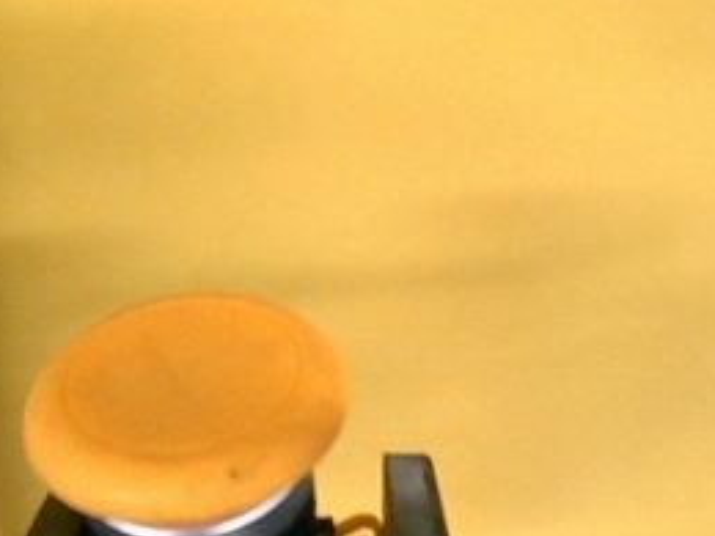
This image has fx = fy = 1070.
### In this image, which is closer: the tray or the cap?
cap

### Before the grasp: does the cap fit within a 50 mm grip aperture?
yes

